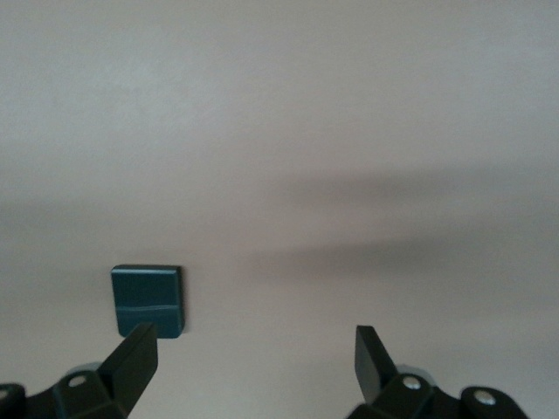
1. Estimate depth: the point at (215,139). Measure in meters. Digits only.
0.345
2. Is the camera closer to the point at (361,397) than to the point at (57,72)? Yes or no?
no
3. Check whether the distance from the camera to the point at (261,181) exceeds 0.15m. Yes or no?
yes
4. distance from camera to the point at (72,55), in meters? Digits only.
0.328
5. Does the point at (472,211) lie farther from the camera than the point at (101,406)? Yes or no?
yes
